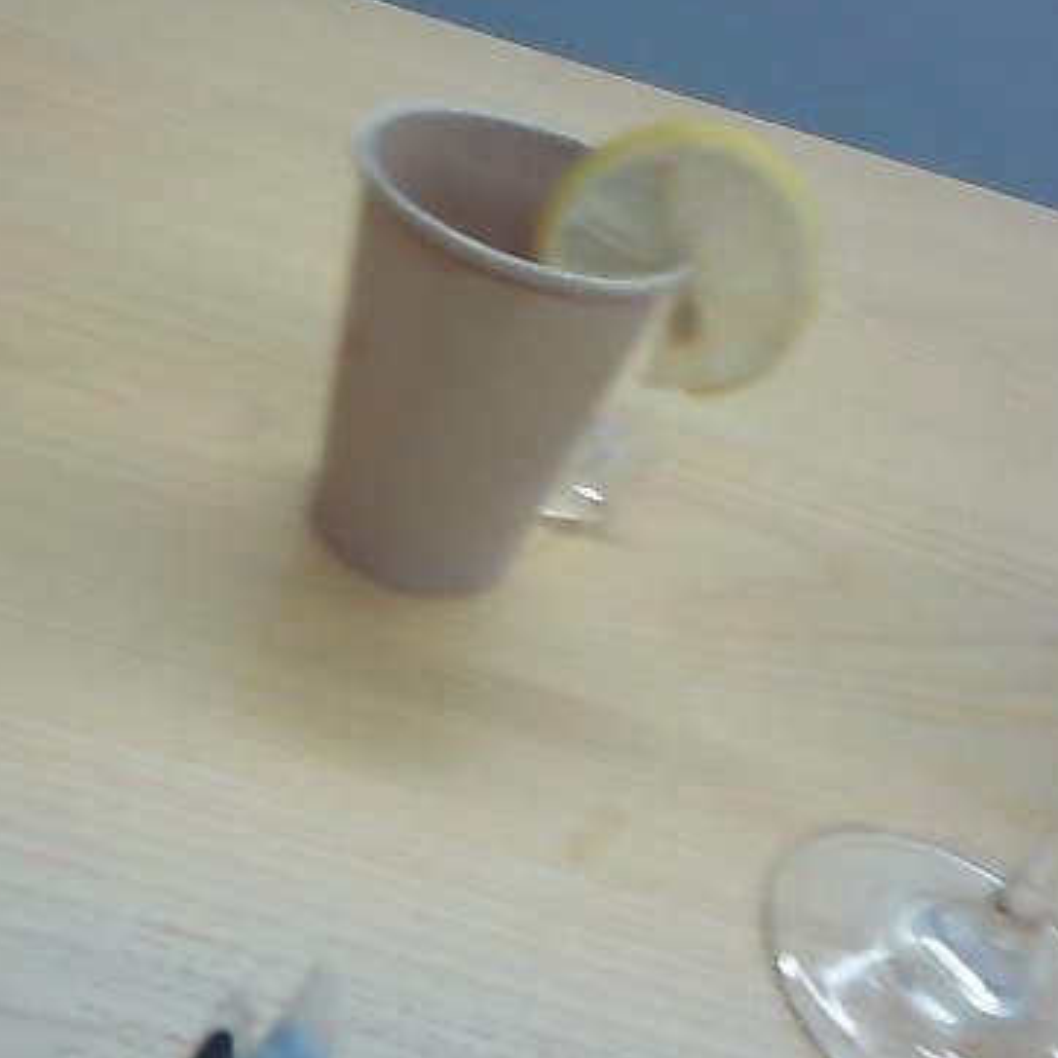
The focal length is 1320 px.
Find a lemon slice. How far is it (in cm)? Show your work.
Pixel: (691, 194)
Edge pixels: (606, 143), (784, 349)
Span in pixels = √((784 - 606)² + (349 - 143)²) = 272 px
Physical span ≈ 5.6 cm
Depth = focal length × physical span / span in pixels = 1320 × 5.6 / 272 = 27.2 cm
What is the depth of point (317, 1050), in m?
0.22
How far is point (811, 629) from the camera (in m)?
0.35
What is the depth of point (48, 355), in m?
0.35
